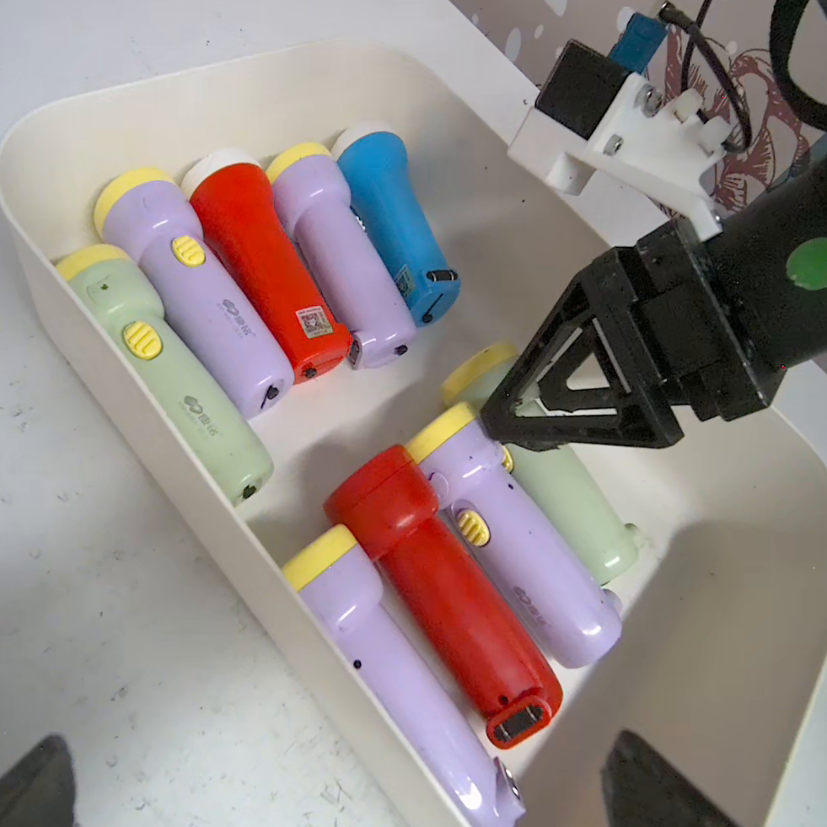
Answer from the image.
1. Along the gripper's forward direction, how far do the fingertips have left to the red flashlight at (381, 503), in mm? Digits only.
138
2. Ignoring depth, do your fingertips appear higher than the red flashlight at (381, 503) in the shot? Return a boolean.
False
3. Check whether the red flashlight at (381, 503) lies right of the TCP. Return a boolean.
True
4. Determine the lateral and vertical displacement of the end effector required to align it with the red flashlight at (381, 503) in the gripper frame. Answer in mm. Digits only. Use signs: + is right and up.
[19, -43]
